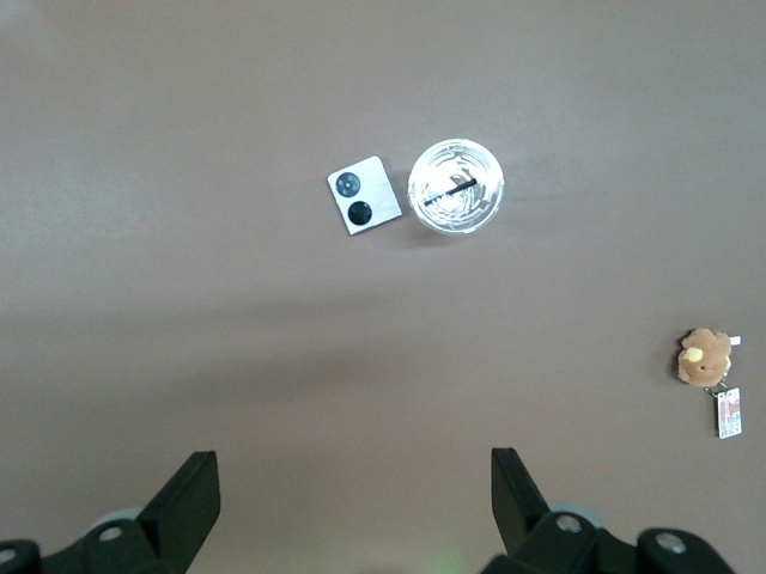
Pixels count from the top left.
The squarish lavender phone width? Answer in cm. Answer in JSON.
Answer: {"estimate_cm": 7.5}
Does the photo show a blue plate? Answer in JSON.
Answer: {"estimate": false}
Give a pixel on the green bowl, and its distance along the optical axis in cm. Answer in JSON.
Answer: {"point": null, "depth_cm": null}
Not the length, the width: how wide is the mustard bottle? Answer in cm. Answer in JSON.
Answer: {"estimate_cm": null}
